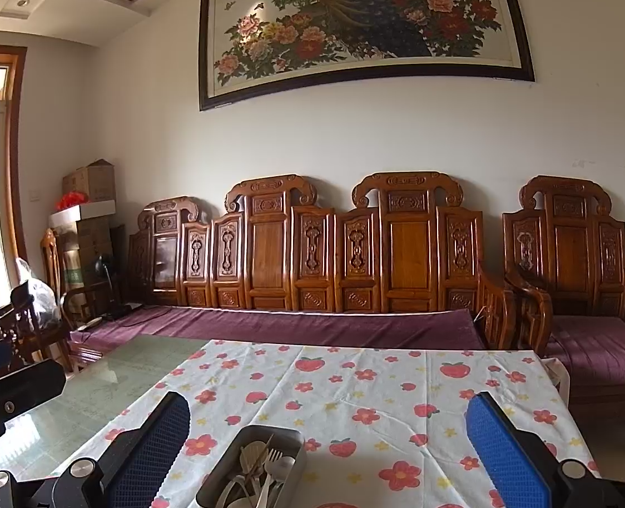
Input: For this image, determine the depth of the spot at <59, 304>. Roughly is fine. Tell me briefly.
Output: I'd estimate 1.7 m.
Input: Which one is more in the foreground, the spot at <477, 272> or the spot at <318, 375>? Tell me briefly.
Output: The spot at <318, 375> is the nearer one.
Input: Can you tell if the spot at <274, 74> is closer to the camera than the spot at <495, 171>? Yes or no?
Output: no
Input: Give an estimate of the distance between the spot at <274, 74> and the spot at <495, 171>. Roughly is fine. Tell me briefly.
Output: 1.2 m or so.
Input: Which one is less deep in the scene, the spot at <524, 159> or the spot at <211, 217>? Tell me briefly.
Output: the spot at <524, 159>
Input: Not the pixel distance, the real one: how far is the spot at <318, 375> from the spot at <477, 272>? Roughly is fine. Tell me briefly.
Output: I get 1.0 m.
